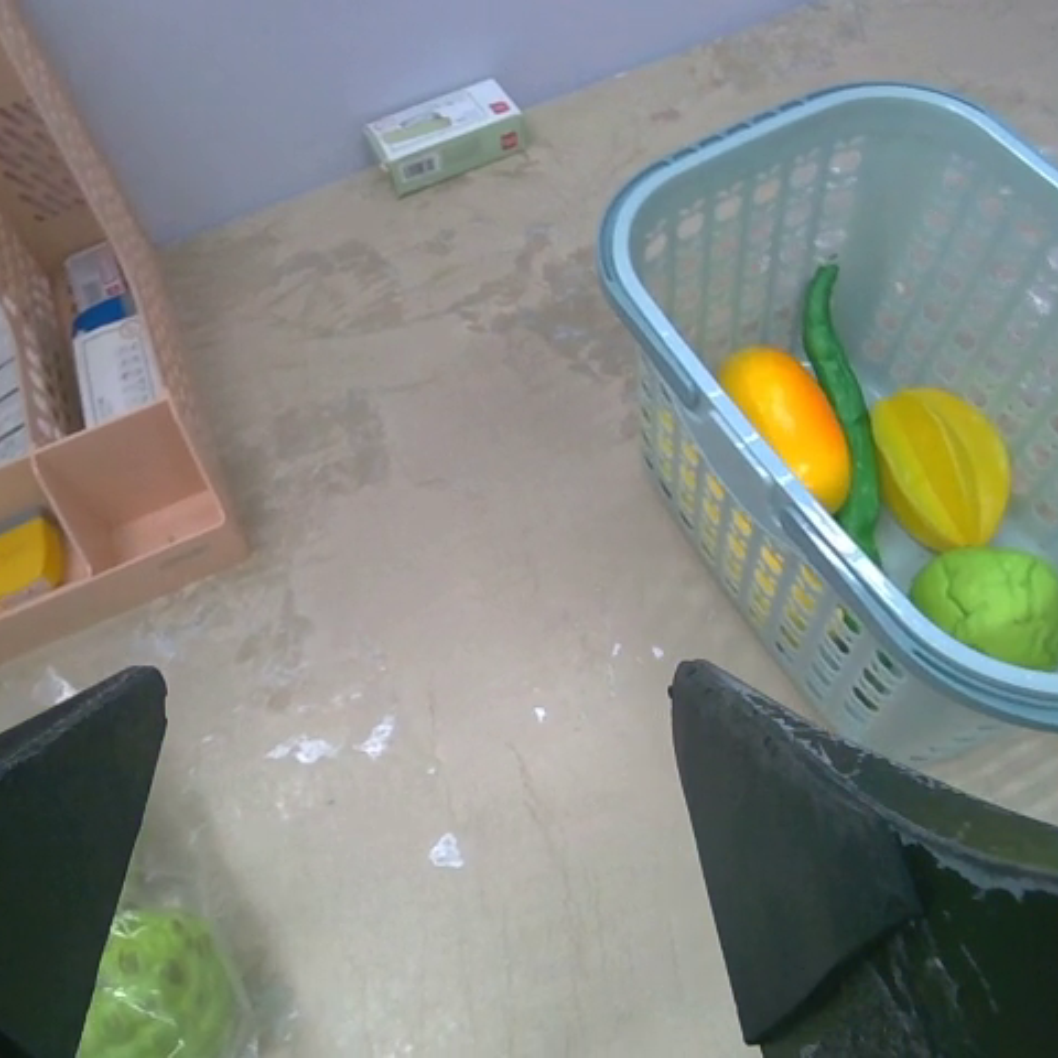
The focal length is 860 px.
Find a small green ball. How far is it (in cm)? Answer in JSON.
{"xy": [997, 600], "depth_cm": 37.8}
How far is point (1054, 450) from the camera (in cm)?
41.9
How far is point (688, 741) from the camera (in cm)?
13.9
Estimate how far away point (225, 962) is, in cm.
37.8
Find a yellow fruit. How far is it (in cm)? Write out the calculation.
Position in the image: (944, 461)
Edge pixels: (882, 477), (1007, 457)
Span in pixels = sqrt((1007 - 882)**2 + (477 - 457)**2) = 127 px
True span ~ 6.1 cm
Distance = focal length * true span / span in pixels = 860 * 6.1 / 127 = 41.3 cm
